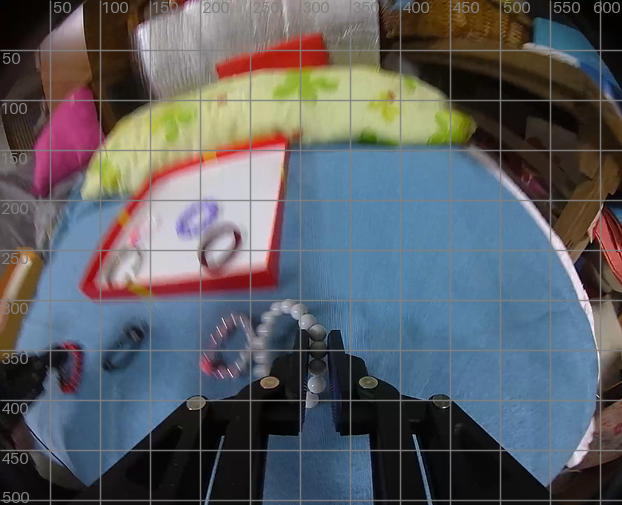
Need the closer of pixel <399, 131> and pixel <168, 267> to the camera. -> pixel <168, 267>
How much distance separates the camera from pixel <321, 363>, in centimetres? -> approx. 11.8cm
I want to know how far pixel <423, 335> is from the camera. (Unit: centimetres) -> approx. 15.6cm
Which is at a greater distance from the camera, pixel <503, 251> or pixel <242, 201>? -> pixel <242, 201>
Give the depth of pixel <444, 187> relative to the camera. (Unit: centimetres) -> approx. 26.6cm
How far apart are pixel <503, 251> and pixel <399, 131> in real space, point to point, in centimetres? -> approx. 24.7cm
